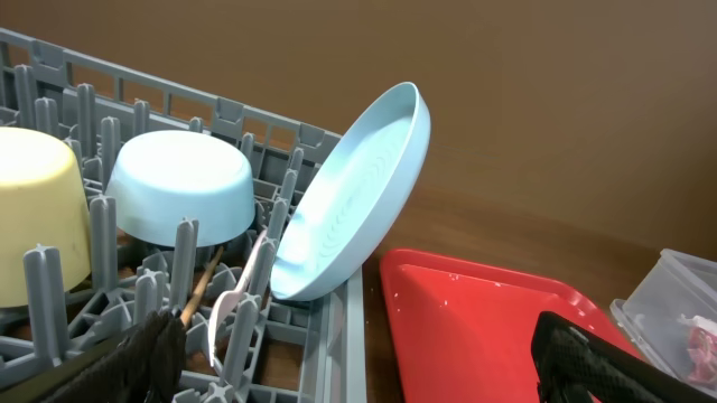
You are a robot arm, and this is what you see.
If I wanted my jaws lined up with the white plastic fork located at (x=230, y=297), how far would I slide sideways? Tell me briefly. For the white plastic fork located at (x=230, y=297): 8.8 cm left.
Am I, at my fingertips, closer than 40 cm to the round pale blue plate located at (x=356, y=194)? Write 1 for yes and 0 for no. 1
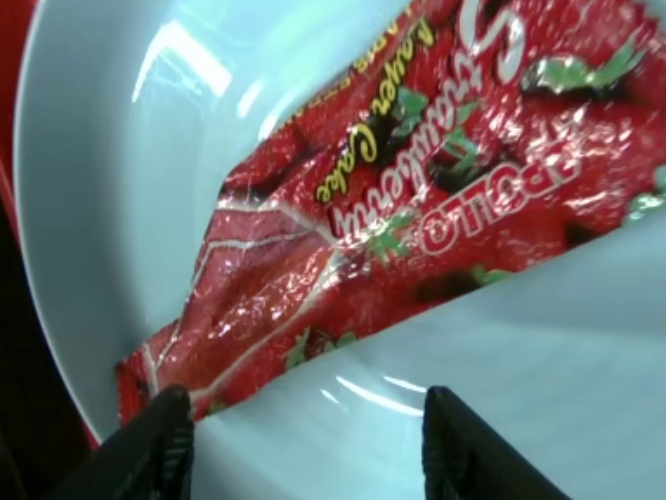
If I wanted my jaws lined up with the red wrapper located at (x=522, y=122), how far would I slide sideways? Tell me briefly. For the red wrapper located at (x=522, y=122): 3.7 cm right.
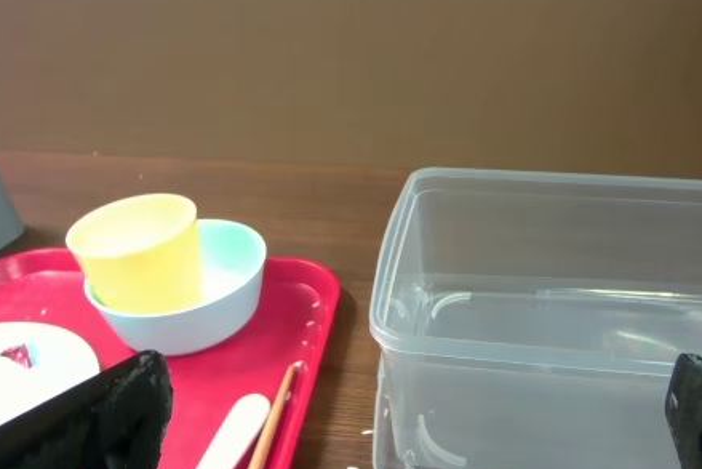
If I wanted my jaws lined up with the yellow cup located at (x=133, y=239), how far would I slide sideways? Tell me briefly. For the yellow cup located at (x=133, y=239): 18.8 cm left.
